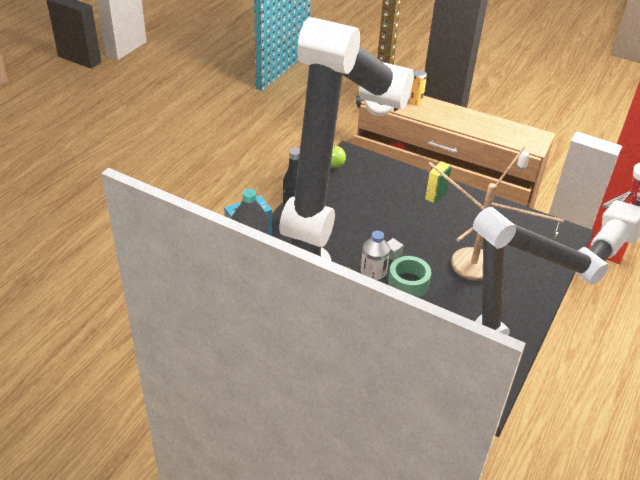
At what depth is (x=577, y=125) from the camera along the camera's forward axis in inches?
161.82

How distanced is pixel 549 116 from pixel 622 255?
1.13 m

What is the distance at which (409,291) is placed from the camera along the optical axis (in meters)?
1.93

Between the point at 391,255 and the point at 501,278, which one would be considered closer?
the point at 501,278

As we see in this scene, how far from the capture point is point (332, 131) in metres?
1.75

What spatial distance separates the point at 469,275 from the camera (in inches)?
78.63

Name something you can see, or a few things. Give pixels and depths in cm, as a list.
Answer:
- sponge (438, 183): 196.2 cm
- bottle (375, 257): 191.9 cm

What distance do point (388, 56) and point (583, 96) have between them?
4.716 feet

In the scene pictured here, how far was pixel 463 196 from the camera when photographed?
88.75 inches

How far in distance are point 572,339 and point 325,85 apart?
5.890 ft

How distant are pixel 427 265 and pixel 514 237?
0.52m

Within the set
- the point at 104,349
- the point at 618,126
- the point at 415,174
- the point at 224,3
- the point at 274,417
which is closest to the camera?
the point at 274,417

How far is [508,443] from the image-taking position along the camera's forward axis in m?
2.66

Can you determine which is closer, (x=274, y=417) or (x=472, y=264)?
(x=274, y=417)

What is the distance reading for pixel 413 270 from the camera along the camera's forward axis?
2004mm

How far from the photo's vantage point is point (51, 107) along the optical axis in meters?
4.04

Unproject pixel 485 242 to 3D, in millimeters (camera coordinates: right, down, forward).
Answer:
(312, 5, 1477)

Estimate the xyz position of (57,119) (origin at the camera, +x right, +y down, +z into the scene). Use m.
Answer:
(-1.328, -0.610, 3.967)
